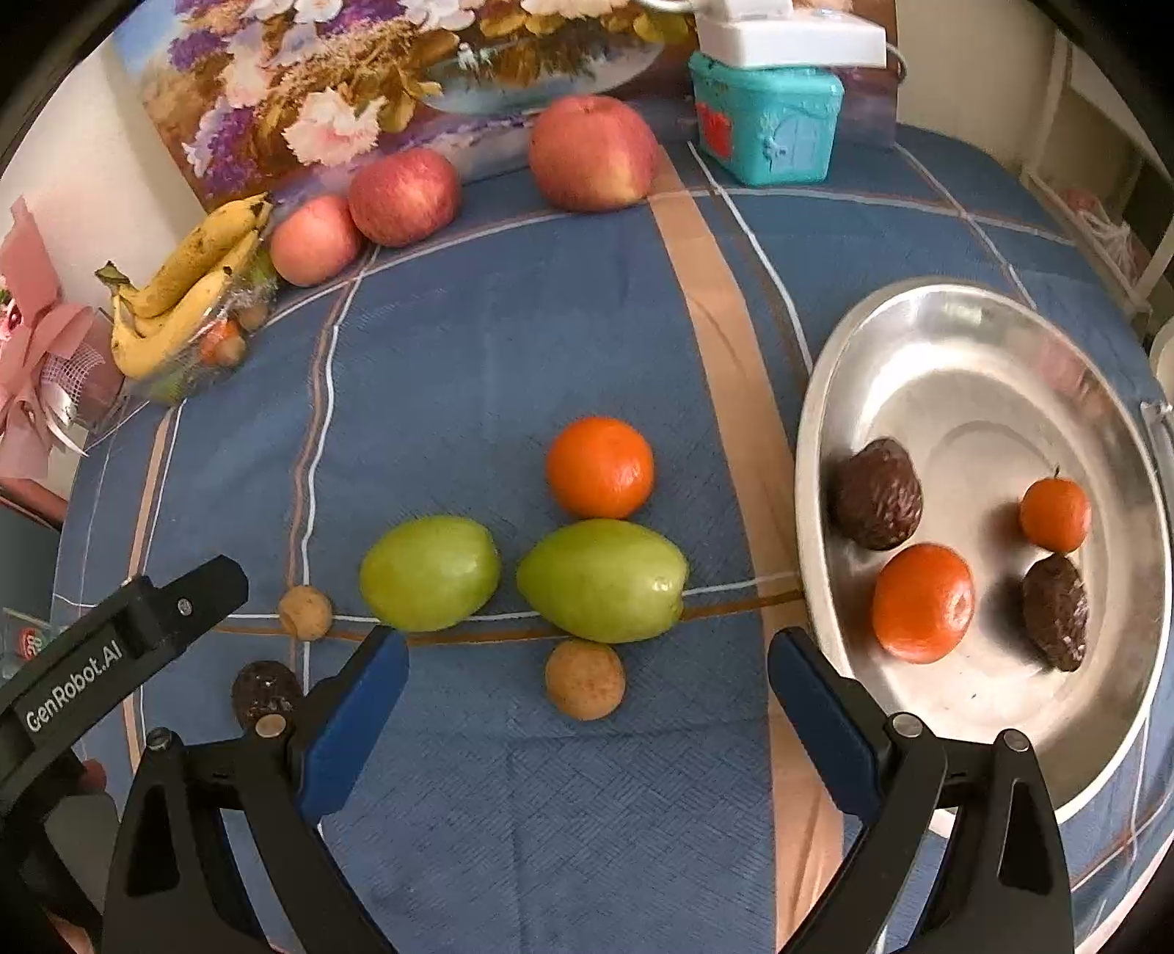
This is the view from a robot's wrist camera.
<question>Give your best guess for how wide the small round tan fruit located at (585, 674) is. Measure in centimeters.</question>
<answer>Roughly 2.4 cm.</answer>
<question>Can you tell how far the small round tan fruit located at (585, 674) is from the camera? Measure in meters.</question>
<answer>Around 0.126 m.</answer>
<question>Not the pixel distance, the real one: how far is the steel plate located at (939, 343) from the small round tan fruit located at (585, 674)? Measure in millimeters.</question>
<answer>Around 202 mm.</answer>
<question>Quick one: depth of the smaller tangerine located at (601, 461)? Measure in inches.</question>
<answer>Roughly 5.5 in from the viewpoint.</answer>
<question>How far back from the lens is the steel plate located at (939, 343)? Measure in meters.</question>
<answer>About 0.146 m from the camera.</answer>
